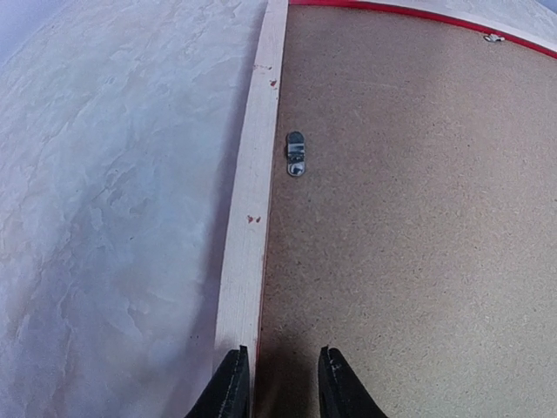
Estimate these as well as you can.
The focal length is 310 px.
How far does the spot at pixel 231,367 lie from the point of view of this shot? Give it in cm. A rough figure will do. 8 centimetres.
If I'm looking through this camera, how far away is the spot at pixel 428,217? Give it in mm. 126 millimetres.
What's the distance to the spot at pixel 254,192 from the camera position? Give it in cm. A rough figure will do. 13 centimetres.
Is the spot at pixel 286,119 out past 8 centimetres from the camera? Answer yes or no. Yes.
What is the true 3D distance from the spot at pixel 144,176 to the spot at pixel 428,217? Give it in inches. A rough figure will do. 6 inches.
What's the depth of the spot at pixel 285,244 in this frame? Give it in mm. 126 millimetres.
